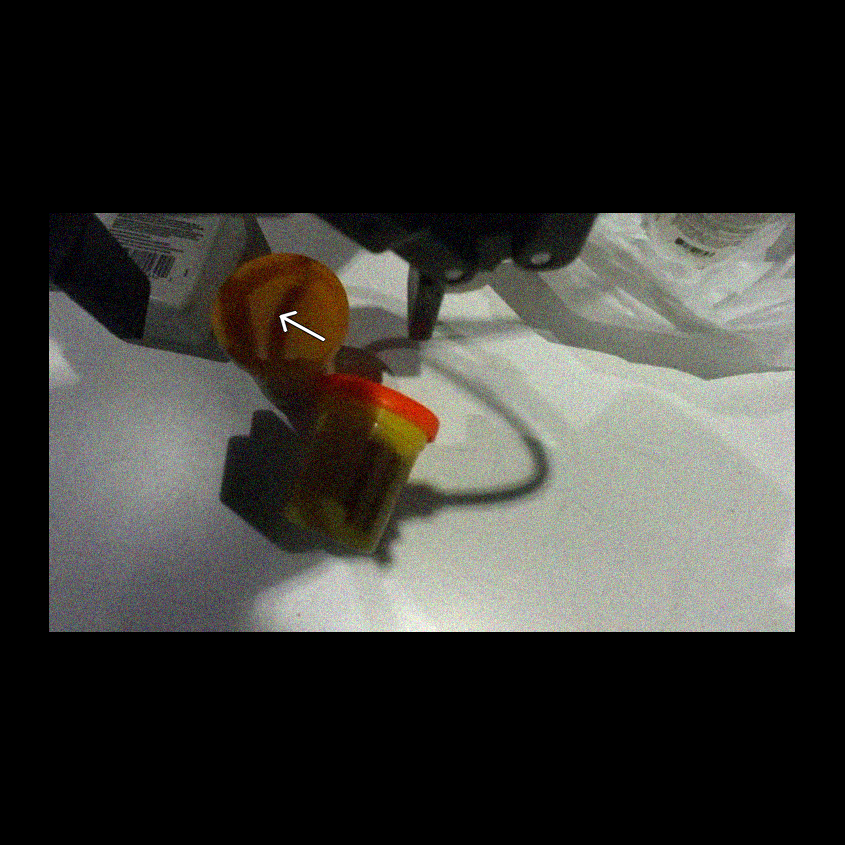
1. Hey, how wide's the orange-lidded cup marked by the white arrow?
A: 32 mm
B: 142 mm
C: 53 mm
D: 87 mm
C
